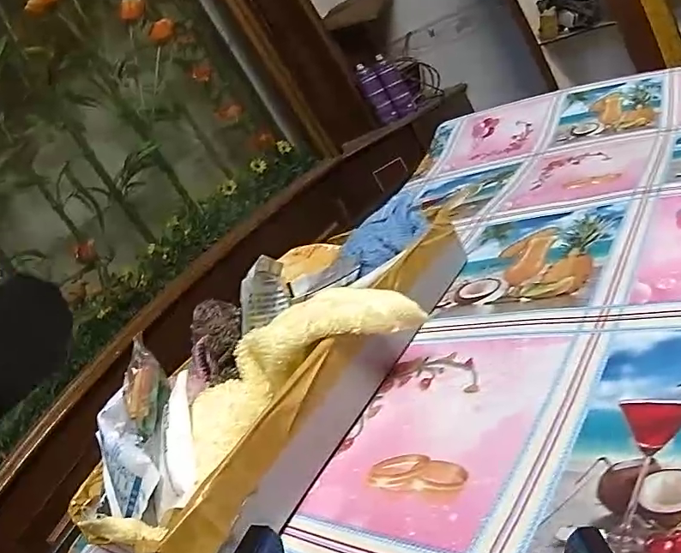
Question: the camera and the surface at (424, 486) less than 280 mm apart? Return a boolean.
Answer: True

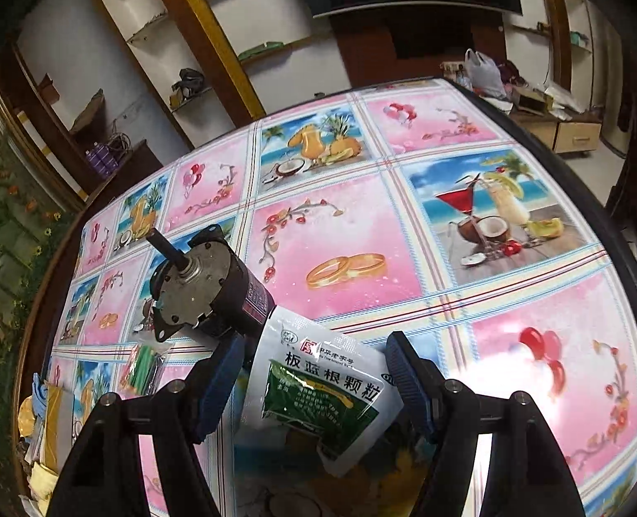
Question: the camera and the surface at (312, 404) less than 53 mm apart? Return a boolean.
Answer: False

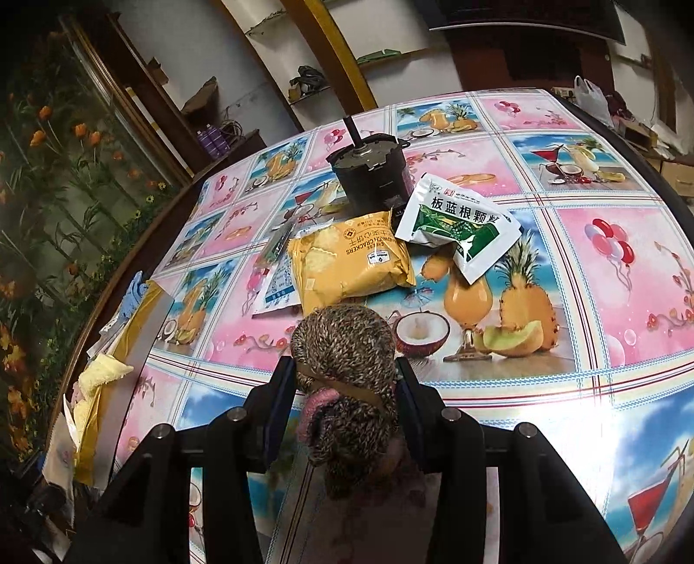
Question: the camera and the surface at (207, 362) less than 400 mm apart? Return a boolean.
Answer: True

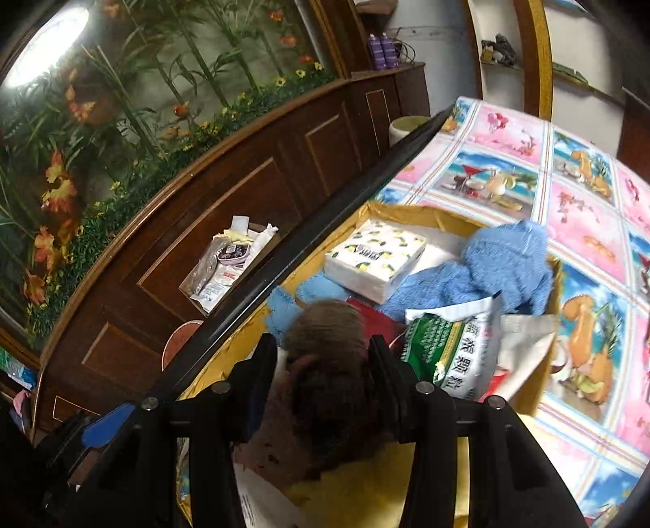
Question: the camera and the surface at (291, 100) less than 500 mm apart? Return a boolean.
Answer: False

